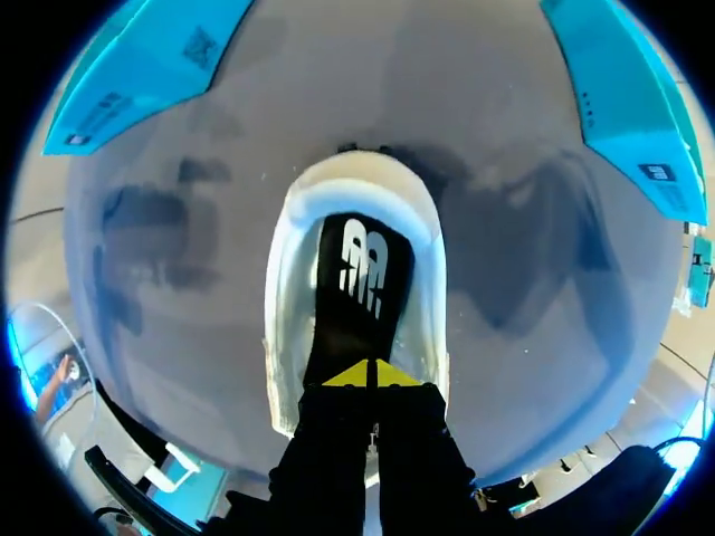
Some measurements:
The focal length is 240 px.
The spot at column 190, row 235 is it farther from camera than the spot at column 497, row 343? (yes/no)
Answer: No.
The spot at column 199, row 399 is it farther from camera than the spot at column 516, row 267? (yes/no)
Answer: Yes.
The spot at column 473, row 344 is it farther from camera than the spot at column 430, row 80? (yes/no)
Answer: Yes.
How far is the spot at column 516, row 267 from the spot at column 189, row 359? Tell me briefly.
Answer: About 14.8 inches apart.
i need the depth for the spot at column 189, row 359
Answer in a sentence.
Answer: I'd estimate 8.3 inches.
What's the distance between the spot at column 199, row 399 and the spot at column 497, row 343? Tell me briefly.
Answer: Around 15.2 inches.
